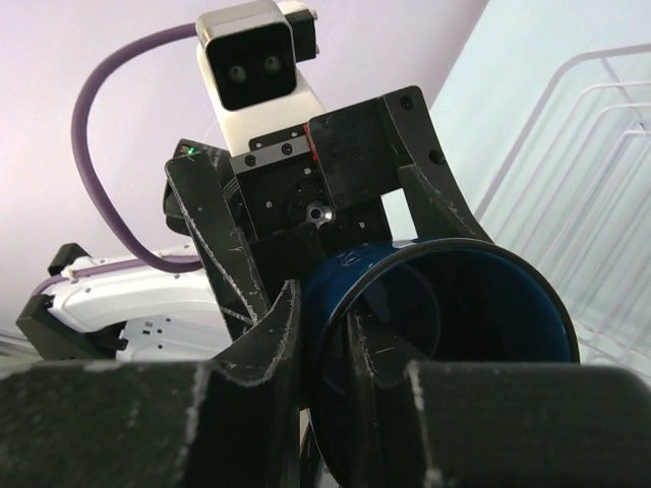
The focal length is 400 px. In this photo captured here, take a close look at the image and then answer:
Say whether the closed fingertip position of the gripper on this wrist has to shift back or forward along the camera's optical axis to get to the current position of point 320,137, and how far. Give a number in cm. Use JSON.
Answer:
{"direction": "forward", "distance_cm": 5.8}

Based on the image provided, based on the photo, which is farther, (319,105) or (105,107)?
(105,107)

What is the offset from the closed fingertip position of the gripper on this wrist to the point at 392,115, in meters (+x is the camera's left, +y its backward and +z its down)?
(-0.032, -0.051, -0.083)

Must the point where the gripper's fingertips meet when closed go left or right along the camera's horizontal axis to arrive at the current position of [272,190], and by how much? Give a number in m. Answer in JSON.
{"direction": "left", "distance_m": 0.031}

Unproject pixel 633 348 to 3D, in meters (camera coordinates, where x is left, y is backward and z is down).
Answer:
(-0.252, -0.327, 0.084)

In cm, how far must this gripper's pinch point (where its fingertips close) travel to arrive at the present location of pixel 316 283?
0.6

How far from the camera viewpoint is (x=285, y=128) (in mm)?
215

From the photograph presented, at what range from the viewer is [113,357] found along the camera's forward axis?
42.8cm

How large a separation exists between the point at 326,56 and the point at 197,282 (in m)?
0.542

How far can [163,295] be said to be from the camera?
362 millimetres

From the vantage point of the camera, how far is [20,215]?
0.661 meters

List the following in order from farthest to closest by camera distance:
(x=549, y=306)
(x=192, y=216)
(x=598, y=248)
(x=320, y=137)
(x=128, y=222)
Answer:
1. (x=128, y=222)
2. (x=598, y=248)
3. (x=320, y=137)
4. (x=192, y=216)
5. (x=549, y=306)

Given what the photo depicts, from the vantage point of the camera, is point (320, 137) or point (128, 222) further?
point (128, 222)

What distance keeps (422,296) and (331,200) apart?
0.072m

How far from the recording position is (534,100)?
52.8cm

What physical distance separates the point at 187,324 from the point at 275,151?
330 mm

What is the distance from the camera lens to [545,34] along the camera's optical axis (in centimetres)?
56.1

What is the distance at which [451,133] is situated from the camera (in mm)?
665

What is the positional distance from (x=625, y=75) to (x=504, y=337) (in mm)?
437

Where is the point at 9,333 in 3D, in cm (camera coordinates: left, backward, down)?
(58.0, -71.1, 15.8)

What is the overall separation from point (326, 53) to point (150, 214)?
43.4 centimetres

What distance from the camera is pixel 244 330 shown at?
7.67 inches

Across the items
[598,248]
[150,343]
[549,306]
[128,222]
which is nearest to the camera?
[549,306]

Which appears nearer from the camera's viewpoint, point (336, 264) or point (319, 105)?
point (336, 264)

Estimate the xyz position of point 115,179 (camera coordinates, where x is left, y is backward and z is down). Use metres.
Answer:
(0.372, -0.685, -0.117)

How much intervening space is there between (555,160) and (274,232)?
39.4 cm

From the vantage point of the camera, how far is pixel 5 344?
706 millimetres
